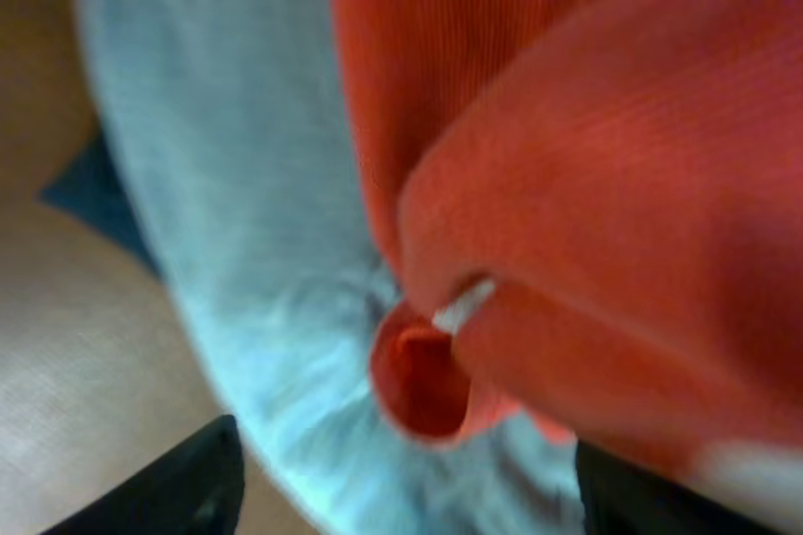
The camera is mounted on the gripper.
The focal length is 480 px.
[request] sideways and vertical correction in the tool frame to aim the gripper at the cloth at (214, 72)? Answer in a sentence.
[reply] The alignment correction needed for the cloth at (214, 72) in gripper coordinates is 3.9 cm left and 6.5 cm up.
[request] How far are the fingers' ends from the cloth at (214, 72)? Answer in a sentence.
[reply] The distance from the fingertips to the cloth at (214, 72) is 8.3 cm.
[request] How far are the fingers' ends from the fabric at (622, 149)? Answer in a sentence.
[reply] The distance from the fingertips to the fabric at (622, 149) is 6.6 cm.
